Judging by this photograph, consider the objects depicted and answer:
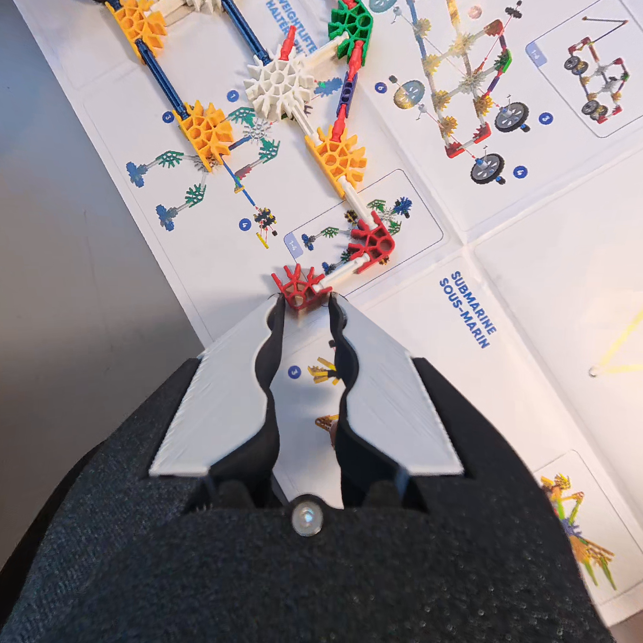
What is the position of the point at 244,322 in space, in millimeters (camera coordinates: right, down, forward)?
(-30, 1, 111)

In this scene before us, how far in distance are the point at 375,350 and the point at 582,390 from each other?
124 millimetres

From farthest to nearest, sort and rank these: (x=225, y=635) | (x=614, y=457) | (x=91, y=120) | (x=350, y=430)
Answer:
(x=91, y=120), (x=614, y=457), (x=350, y=430), (x=225, y=635)

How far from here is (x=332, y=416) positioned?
15.2 centimetres

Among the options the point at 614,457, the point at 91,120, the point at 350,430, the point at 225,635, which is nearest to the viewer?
the point at 225,635

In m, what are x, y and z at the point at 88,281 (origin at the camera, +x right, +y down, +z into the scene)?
(-0.131, -0.022, 0.160)

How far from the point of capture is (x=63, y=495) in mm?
134

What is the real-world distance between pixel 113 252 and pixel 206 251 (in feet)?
0.17

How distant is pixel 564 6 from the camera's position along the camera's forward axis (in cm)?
16.6

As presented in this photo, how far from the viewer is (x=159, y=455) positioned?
0.210 ft

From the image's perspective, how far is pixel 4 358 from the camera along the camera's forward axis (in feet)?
0.52

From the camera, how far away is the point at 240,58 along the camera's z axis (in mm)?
168

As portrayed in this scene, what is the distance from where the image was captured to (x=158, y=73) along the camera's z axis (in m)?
0.16

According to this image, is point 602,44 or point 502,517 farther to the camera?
point 602,44

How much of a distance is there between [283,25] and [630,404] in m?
0.27

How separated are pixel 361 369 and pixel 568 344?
127 millimetres

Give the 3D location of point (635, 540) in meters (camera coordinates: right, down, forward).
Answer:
(0.148, 0.104, 0.143)

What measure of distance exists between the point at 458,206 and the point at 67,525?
0.19 metres

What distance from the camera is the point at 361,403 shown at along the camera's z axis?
0.258 feet

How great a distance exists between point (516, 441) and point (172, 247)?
20.6 cm

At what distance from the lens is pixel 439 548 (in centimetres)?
4.8

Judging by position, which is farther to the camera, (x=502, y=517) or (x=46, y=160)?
(x=46, y=160)
